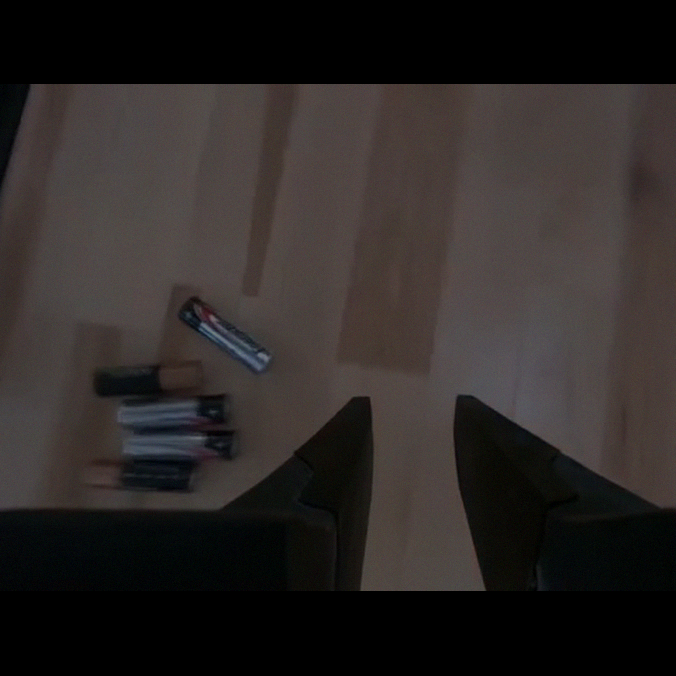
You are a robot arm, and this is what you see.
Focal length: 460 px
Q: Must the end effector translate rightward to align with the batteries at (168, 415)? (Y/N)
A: N
